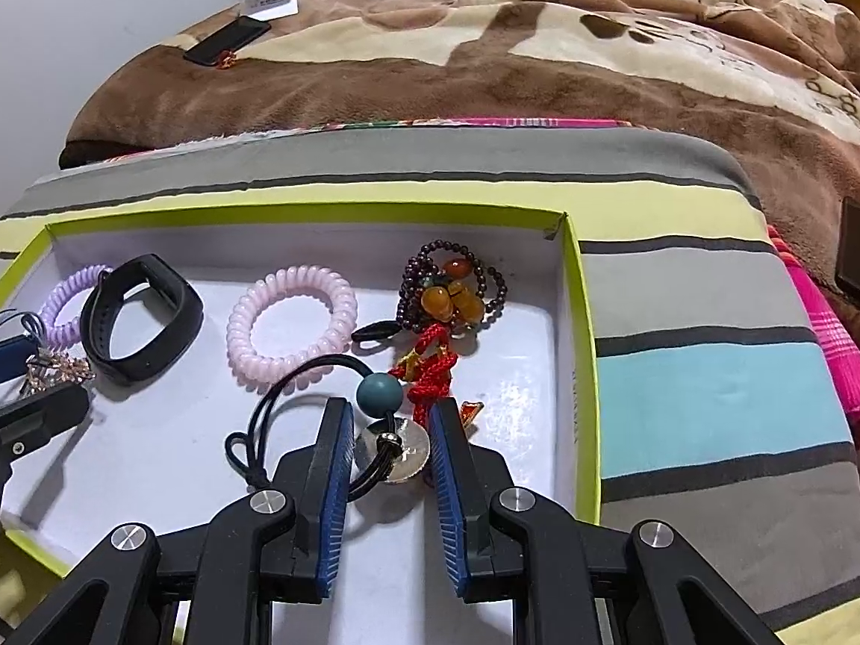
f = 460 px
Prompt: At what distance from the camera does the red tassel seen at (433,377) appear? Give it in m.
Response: The camera is 0.13 metres from the red tassel seen at (433,377).

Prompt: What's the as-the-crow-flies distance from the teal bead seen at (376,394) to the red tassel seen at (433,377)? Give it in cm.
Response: Roughly 2 centimetres.

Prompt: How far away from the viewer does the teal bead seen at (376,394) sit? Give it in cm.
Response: Its depth is about 12 centimetres.

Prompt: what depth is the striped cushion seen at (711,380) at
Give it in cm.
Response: 13 centimetres.

